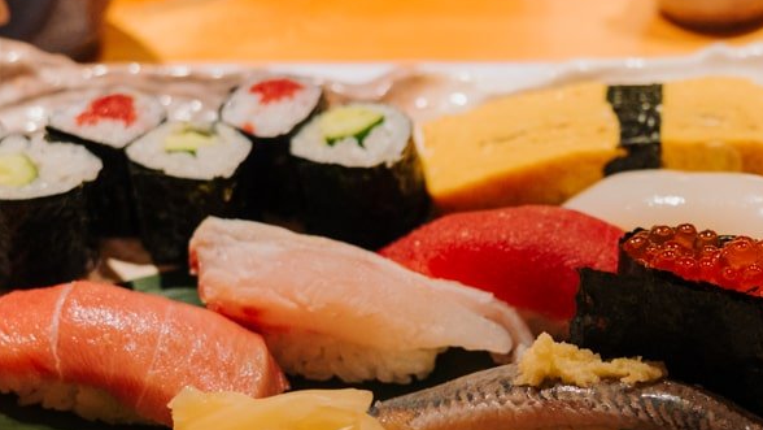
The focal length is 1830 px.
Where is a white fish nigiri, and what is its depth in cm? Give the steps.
Location: (343, 304)
Endpoints: (191, 265), (522, 347)
Apparent size = √((522 - 191)² + (347 - 265)²) = 341 px
Real size ≈ 7.1 cm
Depth = focal length × real size / apparent size = 1830 × 7.1 / 341 = 38.1 cm
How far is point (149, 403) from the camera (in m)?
0.37
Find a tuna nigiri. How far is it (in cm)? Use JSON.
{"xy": [100, 348], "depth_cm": 36.7}
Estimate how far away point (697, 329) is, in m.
0.34
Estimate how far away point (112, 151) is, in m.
0.43
